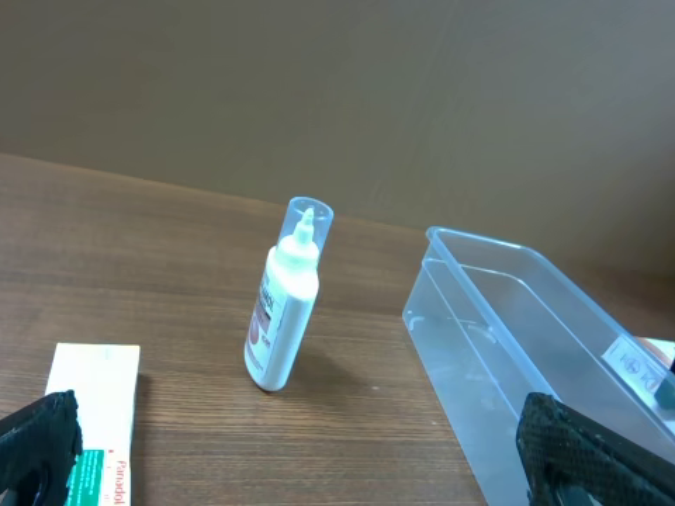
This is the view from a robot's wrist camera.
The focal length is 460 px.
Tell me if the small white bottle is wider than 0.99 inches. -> yes
